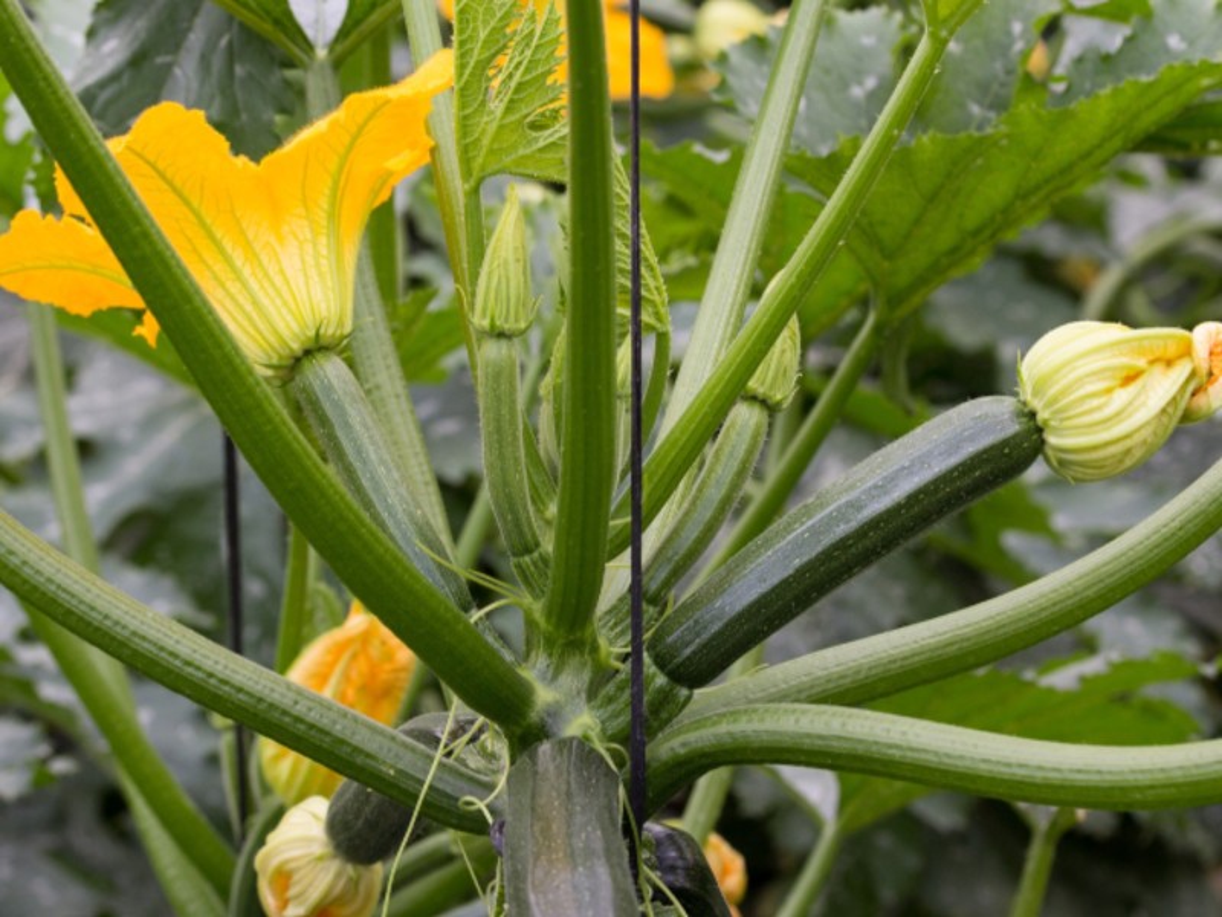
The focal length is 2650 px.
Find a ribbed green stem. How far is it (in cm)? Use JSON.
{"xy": [95, 664], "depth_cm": 122.5}
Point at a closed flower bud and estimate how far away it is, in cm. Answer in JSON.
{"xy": [345, 682], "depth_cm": 111.7}
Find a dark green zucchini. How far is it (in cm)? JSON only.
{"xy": [845, 534], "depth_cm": 96.8}
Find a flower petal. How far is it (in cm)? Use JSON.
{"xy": [345, 185], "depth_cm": 98.8}
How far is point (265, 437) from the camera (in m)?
0.886
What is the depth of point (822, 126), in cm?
133.0
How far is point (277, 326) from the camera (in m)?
0.980
